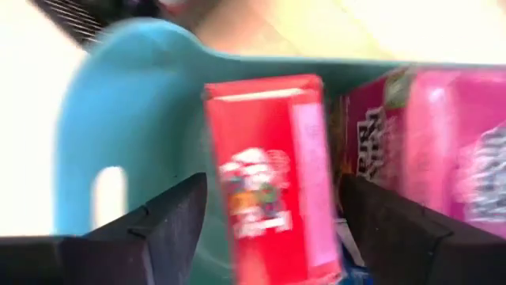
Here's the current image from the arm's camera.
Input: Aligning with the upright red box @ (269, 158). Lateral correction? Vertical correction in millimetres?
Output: Left by 5 mm, up by 20 mm
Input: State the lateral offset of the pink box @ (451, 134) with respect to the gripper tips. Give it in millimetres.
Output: Right by 55 mm
